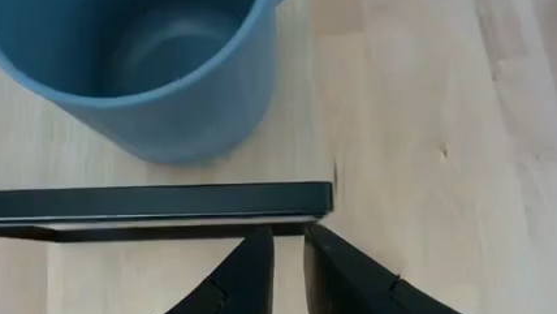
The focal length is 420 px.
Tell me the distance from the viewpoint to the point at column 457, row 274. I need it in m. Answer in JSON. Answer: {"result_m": 0.322}
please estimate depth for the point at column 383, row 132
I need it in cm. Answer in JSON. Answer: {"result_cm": 34.8}
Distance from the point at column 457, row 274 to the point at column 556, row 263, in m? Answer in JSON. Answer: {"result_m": 0.073}
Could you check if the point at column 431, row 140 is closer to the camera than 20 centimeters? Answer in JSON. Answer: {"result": false}
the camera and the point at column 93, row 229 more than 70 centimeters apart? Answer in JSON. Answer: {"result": false}
